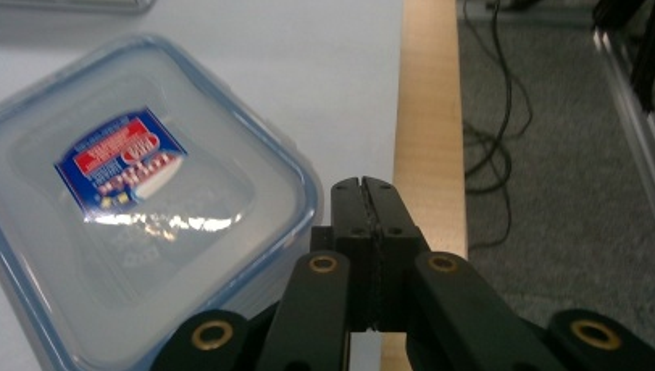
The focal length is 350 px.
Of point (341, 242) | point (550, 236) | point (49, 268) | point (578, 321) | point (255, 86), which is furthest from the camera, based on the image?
point (550, 236)

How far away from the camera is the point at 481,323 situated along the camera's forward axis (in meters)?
0.056

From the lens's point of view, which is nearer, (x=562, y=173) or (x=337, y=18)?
(x=337, y=18)

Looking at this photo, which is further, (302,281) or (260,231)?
(260,231)

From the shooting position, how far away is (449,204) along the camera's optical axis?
0.187m

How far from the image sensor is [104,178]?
0.179 metres

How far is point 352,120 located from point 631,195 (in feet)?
4.021

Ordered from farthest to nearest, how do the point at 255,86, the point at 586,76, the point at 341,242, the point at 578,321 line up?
the point at 586,76, the point at 255,86, the point at 341,242, the point at 578,321

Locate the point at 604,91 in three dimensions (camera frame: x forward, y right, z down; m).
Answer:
(1.211, 0.968, -0.331)

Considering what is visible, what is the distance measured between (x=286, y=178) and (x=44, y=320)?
0.120 metres

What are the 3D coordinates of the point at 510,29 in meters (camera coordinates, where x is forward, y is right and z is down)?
(1.352, 0.713, -0.607)

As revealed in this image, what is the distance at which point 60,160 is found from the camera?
0.610 feet

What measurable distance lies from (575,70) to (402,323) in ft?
5.037

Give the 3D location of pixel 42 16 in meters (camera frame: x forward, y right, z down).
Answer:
(0.242, -0.196, -0.116)

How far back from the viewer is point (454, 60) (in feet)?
0.773

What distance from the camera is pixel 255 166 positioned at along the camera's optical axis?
18.0 centimetres

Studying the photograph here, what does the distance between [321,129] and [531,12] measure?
1.609 metres

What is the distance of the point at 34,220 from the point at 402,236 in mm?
184

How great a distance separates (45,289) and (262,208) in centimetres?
10.1

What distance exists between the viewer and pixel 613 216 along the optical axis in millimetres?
1000

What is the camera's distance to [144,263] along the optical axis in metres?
0.158

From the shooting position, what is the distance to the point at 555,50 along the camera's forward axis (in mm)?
1299

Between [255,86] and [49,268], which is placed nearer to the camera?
[49,268]
